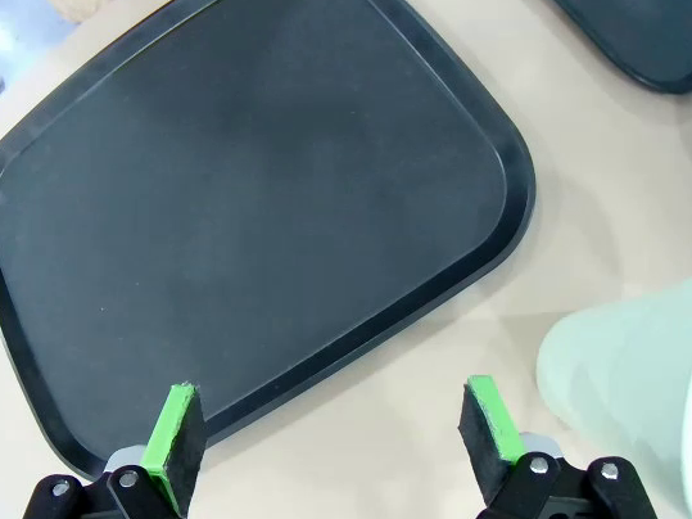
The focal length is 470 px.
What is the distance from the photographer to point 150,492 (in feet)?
0.272

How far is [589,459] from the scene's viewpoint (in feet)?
0.755

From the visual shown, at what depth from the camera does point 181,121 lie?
0.272 m

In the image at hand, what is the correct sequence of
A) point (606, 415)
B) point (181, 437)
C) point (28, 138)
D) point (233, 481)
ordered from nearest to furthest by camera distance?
point (181, 437)
point (606, 415)
point (233, 481)
point (28, 138)

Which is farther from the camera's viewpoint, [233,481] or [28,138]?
[28,138]

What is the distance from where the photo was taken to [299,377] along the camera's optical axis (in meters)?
0.242

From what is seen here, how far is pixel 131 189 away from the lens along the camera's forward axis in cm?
26.9

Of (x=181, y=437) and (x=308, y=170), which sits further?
(x=308, y=170)

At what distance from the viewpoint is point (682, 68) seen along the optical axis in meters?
0.251

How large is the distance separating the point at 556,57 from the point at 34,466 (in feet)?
1.495

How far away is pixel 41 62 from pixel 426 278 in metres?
0.339

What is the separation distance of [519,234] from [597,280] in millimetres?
60

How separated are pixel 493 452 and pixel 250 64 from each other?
26.0 cm

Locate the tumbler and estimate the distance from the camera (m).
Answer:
(641,384), 0.114 m

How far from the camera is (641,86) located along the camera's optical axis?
25.7cm

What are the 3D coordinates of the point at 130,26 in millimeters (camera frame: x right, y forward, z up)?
(-159, 290, 174)

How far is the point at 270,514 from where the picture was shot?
0.240 m

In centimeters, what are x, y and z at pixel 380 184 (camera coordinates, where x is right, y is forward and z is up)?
(1.9, 25.7, 4.2)
